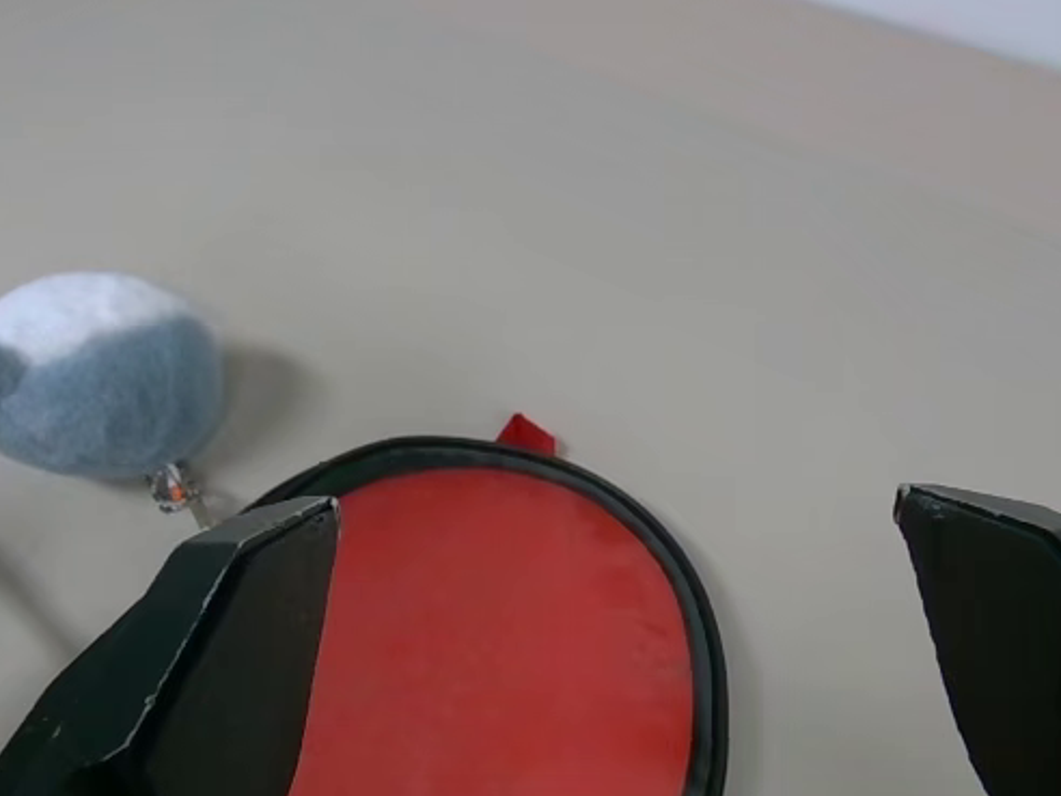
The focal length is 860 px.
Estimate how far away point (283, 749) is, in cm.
8.3
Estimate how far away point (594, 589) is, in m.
0.28
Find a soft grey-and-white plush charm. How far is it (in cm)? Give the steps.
Position in the image: (87, 374)
Edge pixels: (43, 469), (109, 273)
Size in the image = √((109 − 43)² + (469 − 273)²) = 207 px
True size ≈ 6.8 cm
Distance = focal length × true size ÷ size in the image = 860 × 6.8 ÷ 207 = 28.3 cm
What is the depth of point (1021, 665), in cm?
7.8
